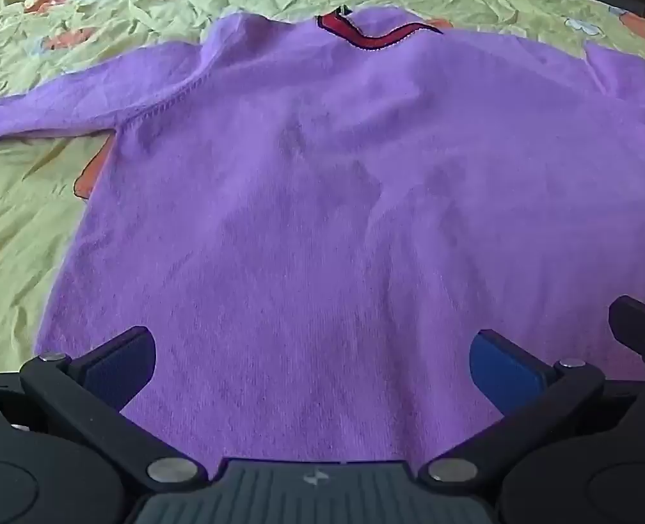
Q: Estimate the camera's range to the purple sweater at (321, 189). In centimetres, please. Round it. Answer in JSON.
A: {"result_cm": 30}
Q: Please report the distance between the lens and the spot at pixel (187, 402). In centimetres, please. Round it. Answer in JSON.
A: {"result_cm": 21}
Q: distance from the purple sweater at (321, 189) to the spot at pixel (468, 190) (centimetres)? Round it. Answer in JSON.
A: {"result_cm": 10}
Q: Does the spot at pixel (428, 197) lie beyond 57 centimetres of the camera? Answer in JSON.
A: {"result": false}
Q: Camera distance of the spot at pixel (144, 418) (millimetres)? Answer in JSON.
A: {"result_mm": 200}
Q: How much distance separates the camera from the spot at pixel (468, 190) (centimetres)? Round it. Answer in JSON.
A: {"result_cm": 30}
